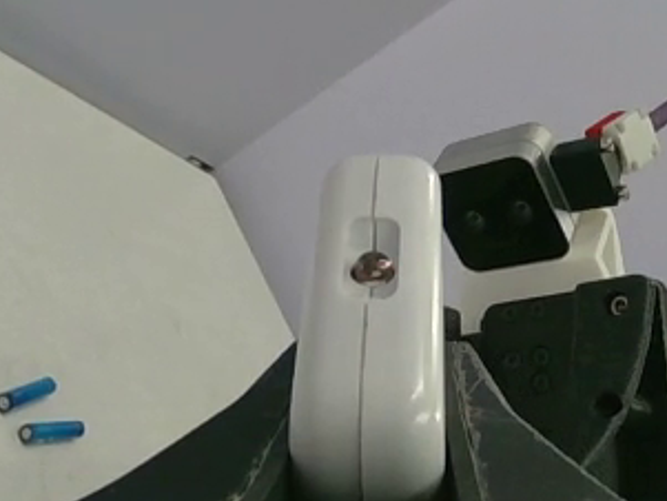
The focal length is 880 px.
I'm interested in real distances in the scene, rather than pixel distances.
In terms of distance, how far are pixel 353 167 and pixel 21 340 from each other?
45.1 cm

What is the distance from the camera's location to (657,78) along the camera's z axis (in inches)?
33.99

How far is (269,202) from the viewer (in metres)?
1.022

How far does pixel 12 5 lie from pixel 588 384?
0.653 meters

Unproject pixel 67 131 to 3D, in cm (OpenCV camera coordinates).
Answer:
(-22.0, -9.9, 75.0)

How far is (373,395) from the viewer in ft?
0.297

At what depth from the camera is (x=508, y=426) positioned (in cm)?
9.9

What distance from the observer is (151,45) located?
846 mm

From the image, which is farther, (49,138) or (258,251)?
(258,251)

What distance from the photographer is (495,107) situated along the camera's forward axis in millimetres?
931

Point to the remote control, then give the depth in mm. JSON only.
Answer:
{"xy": [384, 355], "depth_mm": 94}

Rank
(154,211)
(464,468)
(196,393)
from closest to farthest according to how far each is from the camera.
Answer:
(464,468), (196,393), (154,211)

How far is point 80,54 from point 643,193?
21.69 inches

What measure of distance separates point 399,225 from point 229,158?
3.168 feet

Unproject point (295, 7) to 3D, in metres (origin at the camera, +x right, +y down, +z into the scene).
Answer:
(-0.036, -0.244, 0.884)

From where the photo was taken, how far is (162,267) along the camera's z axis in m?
0.750

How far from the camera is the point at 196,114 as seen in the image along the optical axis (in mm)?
962

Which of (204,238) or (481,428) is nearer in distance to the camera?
(481,428)
